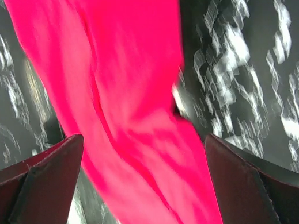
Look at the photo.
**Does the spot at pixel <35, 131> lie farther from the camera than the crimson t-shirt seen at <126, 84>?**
yes

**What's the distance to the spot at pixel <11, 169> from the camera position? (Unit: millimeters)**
It's roughly 88 millimeters from the lens.

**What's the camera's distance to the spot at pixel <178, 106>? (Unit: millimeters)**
Estimated at 314 millimeters.

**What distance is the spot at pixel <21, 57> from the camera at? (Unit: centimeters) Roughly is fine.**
About 30 centimeters.

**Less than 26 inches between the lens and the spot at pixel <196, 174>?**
yes

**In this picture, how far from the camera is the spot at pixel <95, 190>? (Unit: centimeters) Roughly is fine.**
I'd say 39 centimeters.

